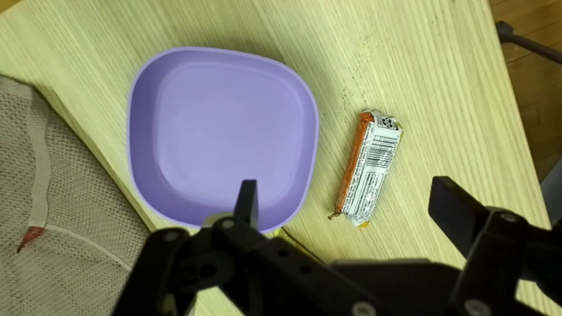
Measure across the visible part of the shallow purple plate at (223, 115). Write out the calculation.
Physical span ≈ 18.4 cm
Edges: (127, 131), (316, 145)
Span in pixels = sqrt((316 - 127)^2 + (145 - 131)^2) = 190 px
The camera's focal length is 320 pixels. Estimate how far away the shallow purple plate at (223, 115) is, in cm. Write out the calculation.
Depth = focal length * physical span / span in pixels = 320 * 18.4 / 190 = 31.0 cm
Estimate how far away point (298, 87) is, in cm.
30.9
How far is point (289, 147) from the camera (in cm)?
33.9
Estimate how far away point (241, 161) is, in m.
0.346
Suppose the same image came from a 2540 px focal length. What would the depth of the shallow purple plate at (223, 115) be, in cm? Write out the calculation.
Depth = focal length * physical span / span in pixels = 2540 * 18.4 / 190 = 246.0 cm
